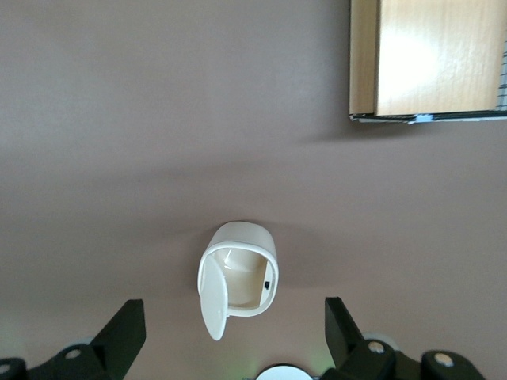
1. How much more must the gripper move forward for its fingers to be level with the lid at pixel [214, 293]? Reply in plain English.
30.3 centimetres more.
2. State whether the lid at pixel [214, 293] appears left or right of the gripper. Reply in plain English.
For the lid at pixel [214, 293], it's left.
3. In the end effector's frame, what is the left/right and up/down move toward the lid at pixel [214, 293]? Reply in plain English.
It's 5.8 centimetres to the left and 14.6 centimetres down.
